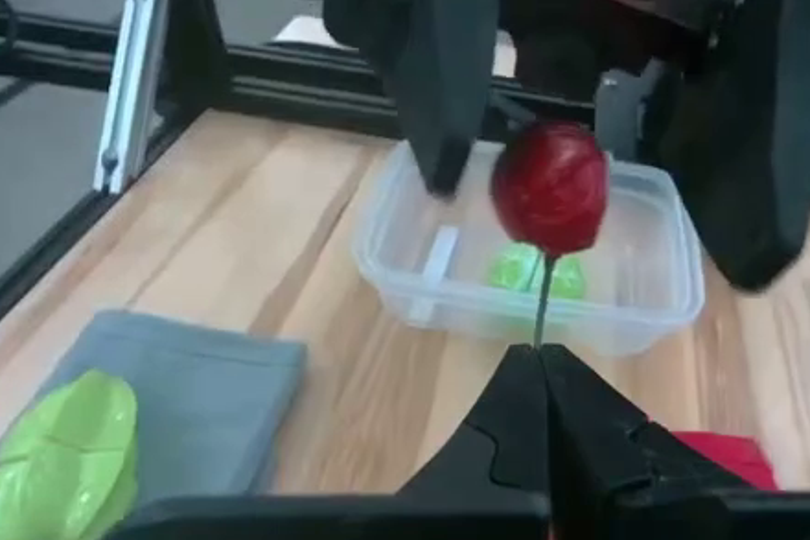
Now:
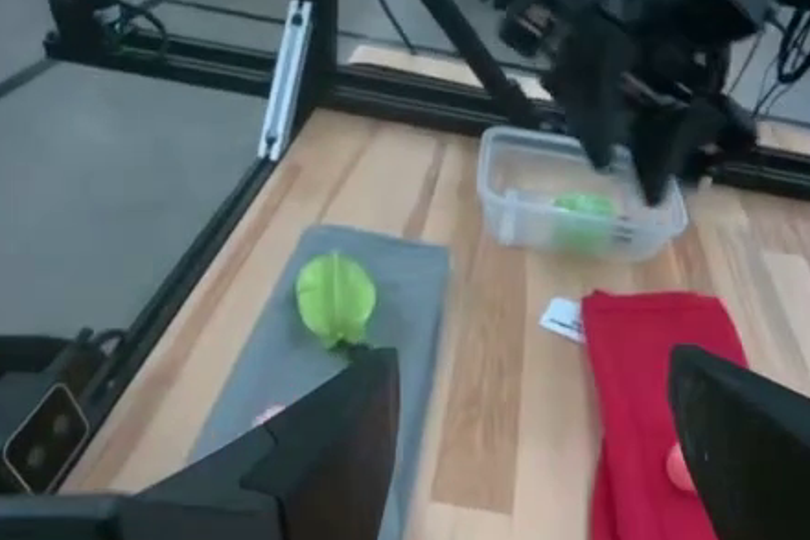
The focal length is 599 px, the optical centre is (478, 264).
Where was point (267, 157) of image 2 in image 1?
[106, 189]
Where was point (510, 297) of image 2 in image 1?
[400, 431]
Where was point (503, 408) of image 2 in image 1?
out of view
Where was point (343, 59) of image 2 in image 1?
[253, 38]
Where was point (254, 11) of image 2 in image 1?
out of view
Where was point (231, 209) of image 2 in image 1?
[16, 278]
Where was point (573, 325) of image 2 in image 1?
hidden
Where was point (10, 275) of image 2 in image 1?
hidden
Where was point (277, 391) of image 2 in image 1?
out of view
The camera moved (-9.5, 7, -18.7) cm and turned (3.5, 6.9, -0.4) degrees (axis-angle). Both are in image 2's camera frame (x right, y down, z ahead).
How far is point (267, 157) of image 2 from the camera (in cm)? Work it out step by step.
Match in image 1: (106, 189)
Lens distortion: small
Corrected for the turn = (106, 189) rotated by (-3.5, -6.9, 0.4) degrees = (1, 218)
Disparity in x = 1 − 267 = -266 px
Pixels from centre = 1 − 478 = -477 px
Depth = (focal length × move right − pixels from centre × move ahead) ÷ disparity = (599 × (-9.5) − (-477) × (-18.7)) ÷ (-266) = (-5690.5 − 8919.9) ÷ (-266) = -14610.4 ÷ (-266) = 54.9 cm
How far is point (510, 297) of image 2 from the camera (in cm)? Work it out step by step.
Match in image 1: (400, 431)
Lens distortion: small
Corrected for the turn = (400, 431) rotated by (-3.5, -6.9, 0.4) degrees = (321, 475)
Disparity in x = 321 − 510 = -189 px
Pixels from centre = 321 − 478 = -157 px
Depth = (focal length × move right − pixels from centre × move ahead) ÷ disparity = (599 × (-9.5) − (-157) × (-18.7)) ÷ (-189) = (-5690.5 − 2935.9) ÷ (-189) = -8626.4 ÷ (-189) = 45.6 cm
